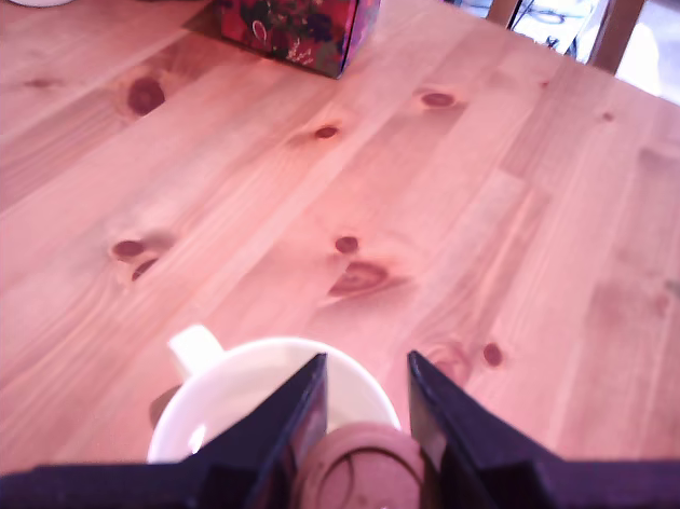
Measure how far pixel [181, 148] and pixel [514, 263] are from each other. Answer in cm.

23.7 cm

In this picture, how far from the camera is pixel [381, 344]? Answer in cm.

27.1 cm

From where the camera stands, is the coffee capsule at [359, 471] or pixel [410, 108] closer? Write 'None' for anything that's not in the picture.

the coffee capsule at [359, 471]

